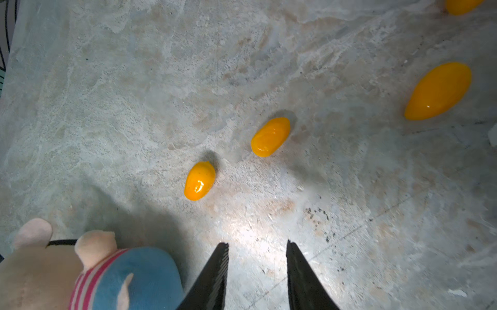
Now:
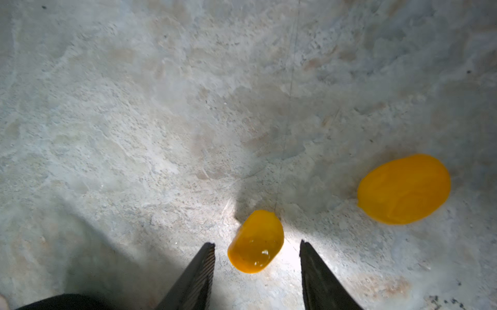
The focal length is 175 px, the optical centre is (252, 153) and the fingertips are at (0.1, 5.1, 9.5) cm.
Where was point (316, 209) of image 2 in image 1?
[236, 160]
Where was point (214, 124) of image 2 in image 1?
[178, 115]
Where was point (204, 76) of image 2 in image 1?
[171, 88]
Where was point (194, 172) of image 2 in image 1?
[167, 145]
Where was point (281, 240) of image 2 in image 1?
[214, 178]
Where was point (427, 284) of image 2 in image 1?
[303, 200]
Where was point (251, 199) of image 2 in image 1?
[200, 158]
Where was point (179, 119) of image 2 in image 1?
[158, 114]
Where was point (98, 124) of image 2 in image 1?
[112, 122]
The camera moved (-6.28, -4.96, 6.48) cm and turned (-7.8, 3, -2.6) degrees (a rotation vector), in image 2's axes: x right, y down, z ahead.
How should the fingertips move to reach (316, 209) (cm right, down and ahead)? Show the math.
In image 1: (236, 160)
Lens distortion: small
With the camera's turn undone = (236, 160) rotated by (7.8, -3, 2.6) degrees = (227, 135)
Shift in x = 227 - 316 = -89 px
Pixels from centre = 227 - 252 = -25 px
Depth = (focal length * move right - pixels from centre * move ahead) / shift = (175 * (-6.28) - (-25) * 6.48) / (-89) = (-1099 - (-162)) / (-89) = -937 / (-89) = 10.5 cm
Right of the camera ≈ 3.8 cm
Down from the camera ≈ 3.1 cm
Offset = (right, down, depth) - fingertips = (3.8, 3.1, 10.5) - (0.1, 5.1, 9.5) = (3.7, -2.0, 1.0) cm
Between the fingers? no
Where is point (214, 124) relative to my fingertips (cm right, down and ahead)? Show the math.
In image 1: (178, 115)
Lens distortion: small
With the camera's turn undone = (178, 115) rotated by (7.8, -3, 2.6) degrees = (166, 84)
Shift in x = 166 - 214 = -48 px
Pixels from centre = 166 - 252 = -86 px
Depth = (focal length * move right - pixels from centre * move ahead) / shift = (175 * (-6.28) - (-86) * 6.48) / (-48) = (-1099 - (-557.28)) / (-48) = -541.72 / (-48) = 11.3 cm
Right of the camera ≈ -2.4 cm
Down from the camera ≈ -1.7 cm
Offset = (right, down, depth) - fingertips = (-2.4, -1.7, 11.3) - (0.1, 5.1, 9.5) = (-2.5, -6.8, 1.8) cm
Between the fingers? no
